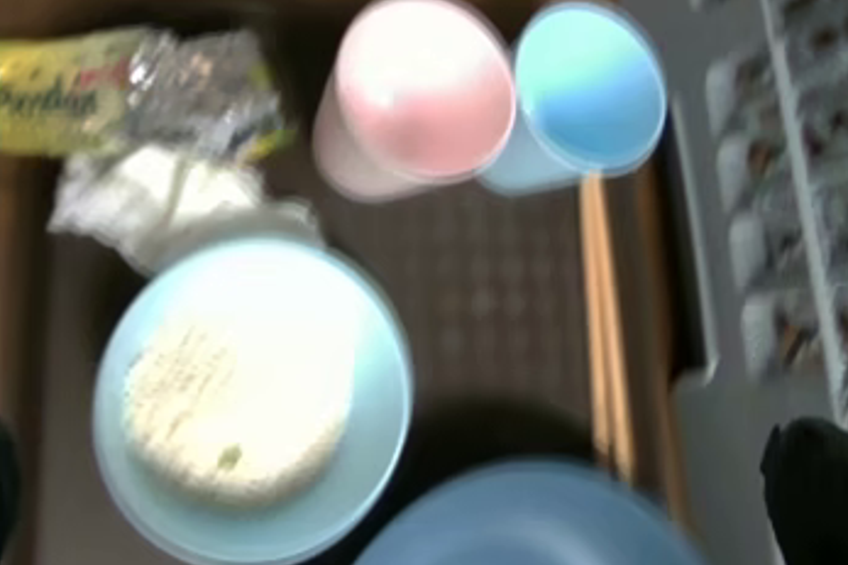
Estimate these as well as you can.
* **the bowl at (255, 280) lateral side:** Left
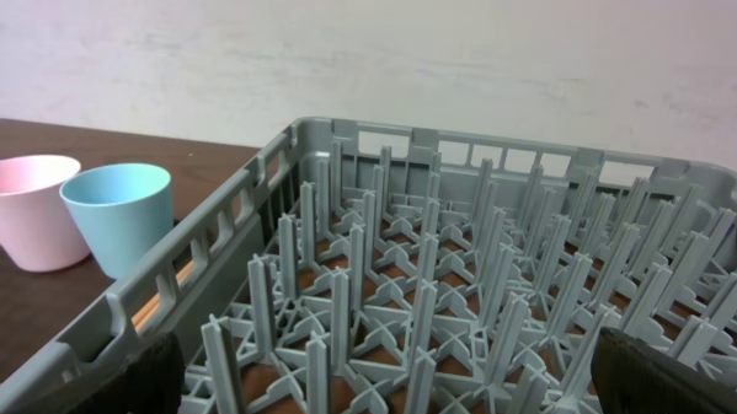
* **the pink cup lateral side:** Left
